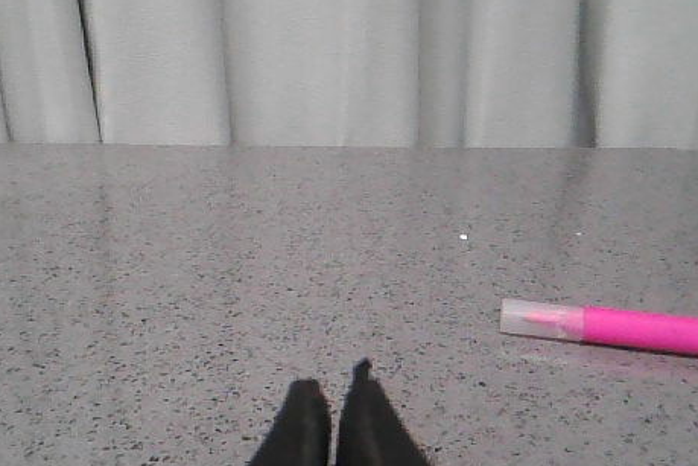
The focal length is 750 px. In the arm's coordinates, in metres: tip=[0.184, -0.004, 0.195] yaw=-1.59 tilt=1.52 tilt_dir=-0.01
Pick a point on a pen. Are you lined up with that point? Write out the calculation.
Pen: at (659, 332)
Where the gripper would land if lowered vertically: below the picture
Offset right in the picture ≈ 0.137 m
Offset up in the picture ≈ 0.185 m
Picture right, in the arm's axes = (cos(yaw), sin(yaw)) = (cos(-1.59), sin(-1.59)) = (-0.019, -1.000)
Picture up, in the arm's axes = (-sin(yaw), cos(yaw)) = (1.000, -0.019)
Move = offset right · picture right + offset up · picture up = 0.137 · (-0.019, -1.000) + 0.185 · (1.000, -0.019) = (0.182, -0.141) m
Target = tip + move = (0.184, -0.004) + (0.182, -0.141) = (0.366, -0.145) m
Length of the move = √(0.182² + (-0.141)²) = 0.230 m
Lined up (within 0.02 m)? 0.230 ≥ 0.02, so no
